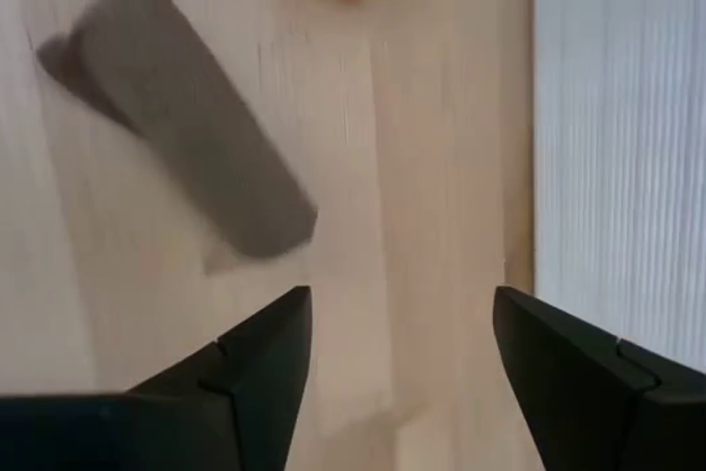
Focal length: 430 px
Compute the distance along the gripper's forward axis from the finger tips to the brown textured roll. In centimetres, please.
8.2 centimeters
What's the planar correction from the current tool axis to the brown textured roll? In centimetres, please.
left: 10.3 centimeters / up: 6.1 centimeters
